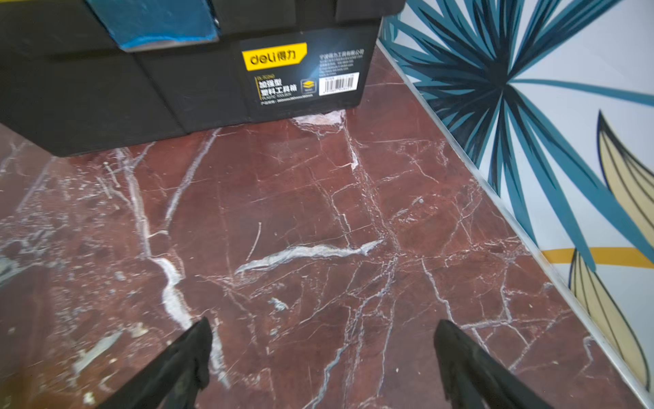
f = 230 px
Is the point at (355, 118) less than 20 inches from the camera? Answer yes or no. Yes.
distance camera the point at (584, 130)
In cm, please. Roughly 19.4 centimeters.
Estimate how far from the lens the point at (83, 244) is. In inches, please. Roughly 8.0 inches.
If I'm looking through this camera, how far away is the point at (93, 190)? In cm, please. Roughly 22.5 centimeters.
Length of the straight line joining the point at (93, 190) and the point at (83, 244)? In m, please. Roughly 0.053 meters.
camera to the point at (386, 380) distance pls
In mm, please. Roughly 166 millimeters.
